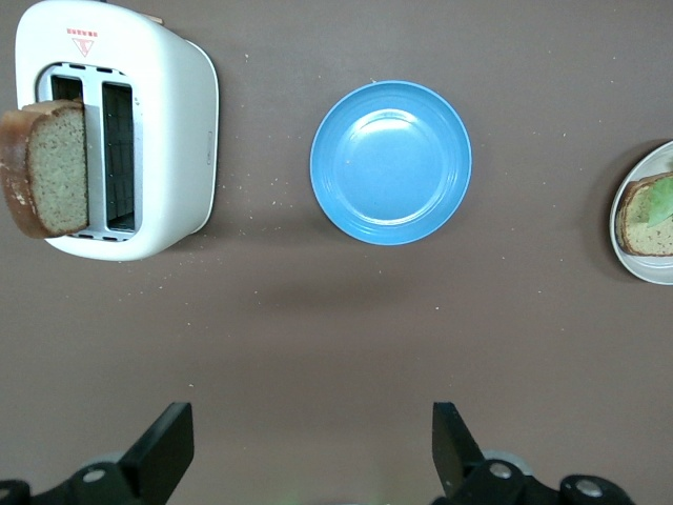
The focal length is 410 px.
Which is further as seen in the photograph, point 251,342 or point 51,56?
point 251,342

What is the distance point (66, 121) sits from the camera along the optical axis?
0.329 meters

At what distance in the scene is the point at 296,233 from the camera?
54.5 centimetres

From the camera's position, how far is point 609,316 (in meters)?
0.591

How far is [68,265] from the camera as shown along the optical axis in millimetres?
549

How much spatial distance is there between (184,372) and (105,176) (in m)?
0.338

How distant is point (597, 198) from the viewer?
1.780 ft

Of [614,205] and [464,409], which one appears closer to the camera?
[614,205]

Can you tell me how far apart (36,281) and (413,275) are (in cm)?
51.9

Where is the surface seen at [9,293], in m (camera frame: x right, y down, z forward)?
(-0.456, 0.049, 0.558)

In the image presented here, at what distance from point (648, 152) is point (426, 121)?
0.299 metres

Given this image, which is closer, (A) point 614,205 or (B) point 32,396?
(A) point 614,205

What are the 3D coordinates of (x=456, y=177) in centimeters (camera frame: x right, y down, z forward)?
(14.6, -10.0, 51.0)

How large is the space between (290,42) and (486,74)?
0.240m

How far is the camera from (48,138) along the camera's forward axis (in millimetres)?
309

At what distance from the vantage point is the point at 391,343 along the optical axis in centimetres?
59.4

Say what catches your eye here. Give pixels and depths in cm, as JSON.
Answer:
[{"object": "toaster", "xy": [158, 126], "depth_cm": 35.3}]

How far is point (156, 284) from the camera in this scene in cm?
56.0
